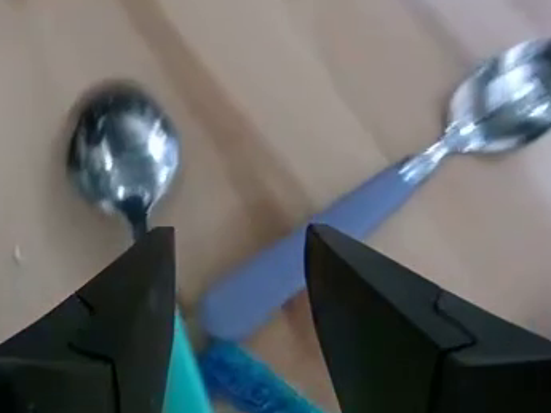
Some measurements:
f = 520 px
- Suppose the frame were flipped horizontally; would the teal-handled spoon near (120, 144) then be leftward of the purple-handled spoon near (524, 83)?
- no
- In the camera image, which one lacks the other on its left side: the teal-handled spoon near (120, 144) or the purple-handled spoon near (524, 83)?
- the teal-handled spoon
